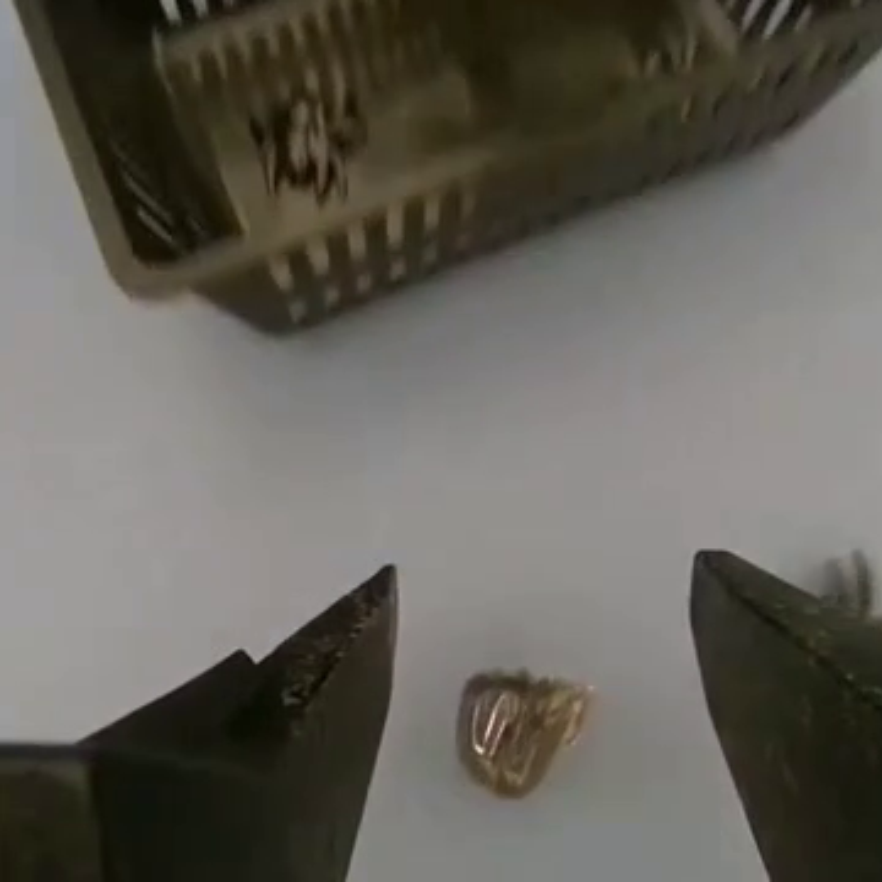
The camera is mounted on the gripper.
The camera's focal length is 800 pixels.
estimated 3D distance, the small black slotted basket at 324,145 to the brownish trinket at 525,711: 12.9 centimetres
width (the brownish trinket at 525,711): 1.9 centimetres
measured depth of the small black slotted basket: 18.0 centimetres
